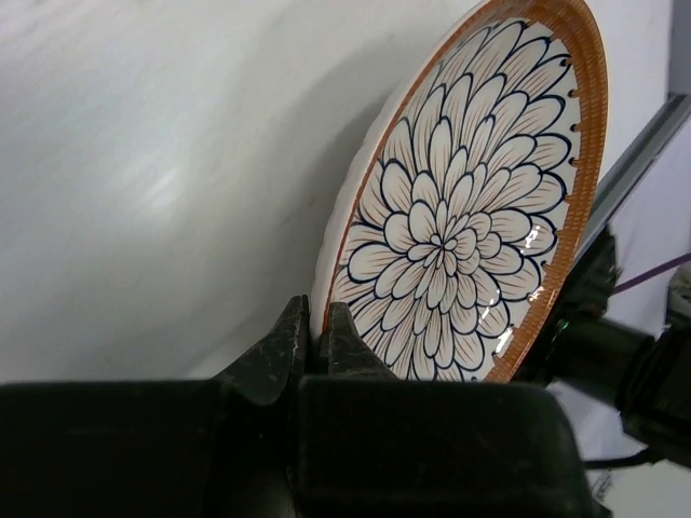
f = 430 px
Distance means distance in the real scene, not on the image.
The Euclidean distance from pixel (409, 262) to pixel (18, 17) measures 6 in.
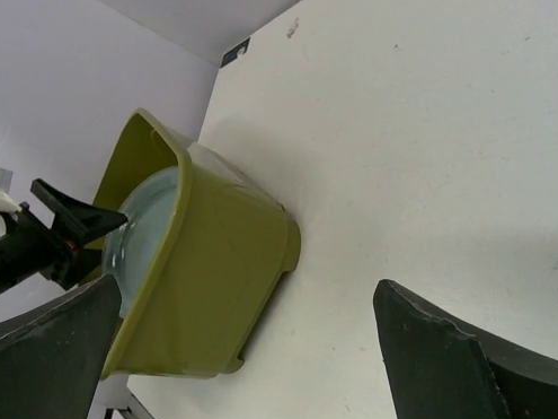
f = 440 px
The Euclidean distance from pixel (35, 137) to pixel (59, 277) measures 14 in.
